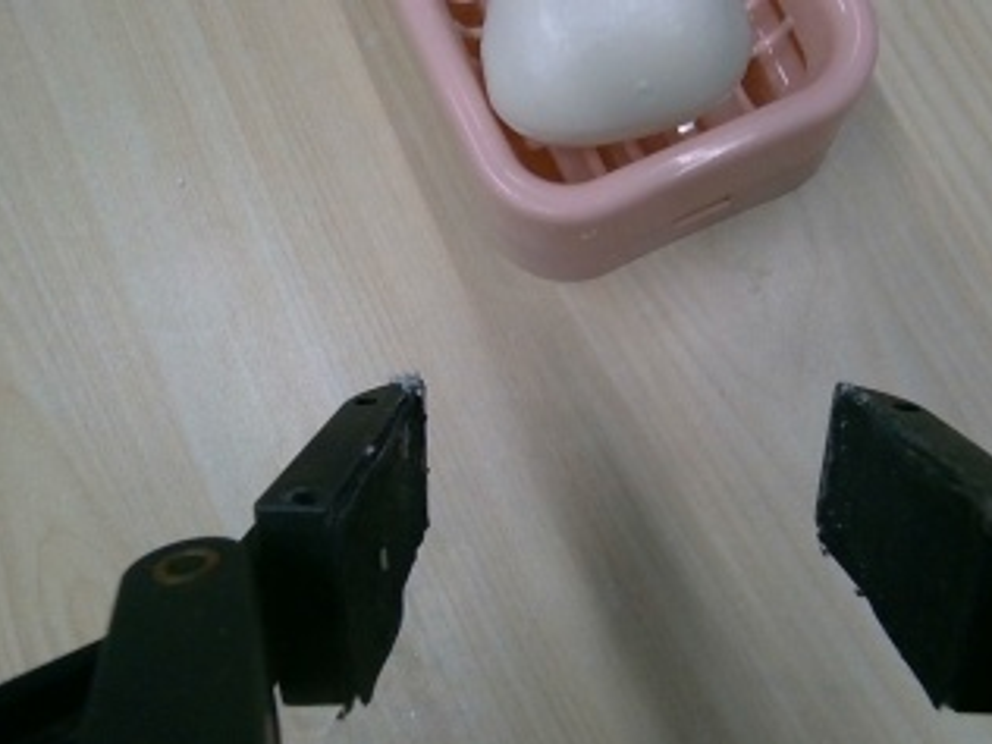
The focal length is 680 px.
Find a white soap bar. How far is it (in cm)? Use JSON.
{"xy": [607, 70], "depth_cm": 11.9}
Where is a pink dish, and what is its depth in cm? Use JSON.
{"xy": [585, 208], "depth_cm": 12.6}
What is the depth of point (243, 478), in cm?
15.6
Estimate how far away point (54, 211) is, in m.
0.166
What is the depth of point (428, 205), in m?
0.162
